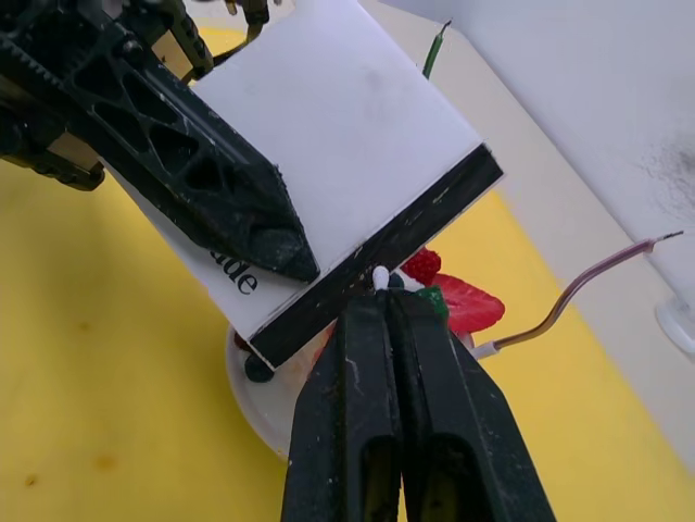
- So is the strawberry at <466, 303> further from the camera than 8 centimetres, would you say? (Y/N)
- Y.
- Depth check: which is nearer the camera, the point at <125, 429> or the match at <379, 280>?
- Should be the match at <379, 280>.
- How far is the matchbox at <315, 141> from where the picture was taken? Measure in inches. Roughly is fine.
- I'd estimate 5 inches.
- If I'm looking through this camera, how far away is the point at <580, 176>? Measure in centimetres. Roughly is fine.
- Approximately 64 centimetres.
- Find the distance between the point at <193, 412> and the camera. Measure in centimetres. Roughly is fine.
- The point at <193, 412> sits about 19 centimetres away.
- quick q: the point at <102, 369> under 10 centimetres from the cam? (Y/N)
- N.
